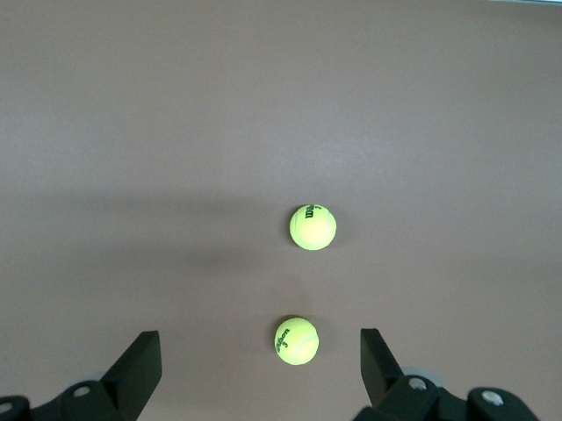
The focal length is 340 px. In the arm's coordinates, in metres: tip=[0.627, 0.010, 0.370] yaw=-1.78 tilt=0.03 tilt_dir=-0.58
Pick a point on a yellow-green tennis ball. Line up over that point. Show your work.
Yellow-green tennis ball: at (297, 342)
Where the gripper would land: (271, 229)
Error right in the image ≈ 0.036 m
Error up in the image ≈ -0.160 m
Image right, in the arm's axes = (cos(yaw), sin(yaw)) = (cos(-1.78), sin(-1.78)) = (-0.208, -0.978)
Image up, in the arm's axes = (-sin(yaw), cos(yaw)) = (0.978, -0.208)
Move = error right × image right + error up × image up = 0.036 × (-0.208, -0.978) + (-0.160) × (0.978, -0.208) = (-0.164, -0.002) m
Target = tip + move = (0.627, 0.010) + (-0.164, -0.002) = (0.463, 0.008) m
Length of the move = √((-0.164)² + (-0.002)²) = 0.164 m
Already lined up (within 0.02 m)? 0.164 ≥ 0.02, so no
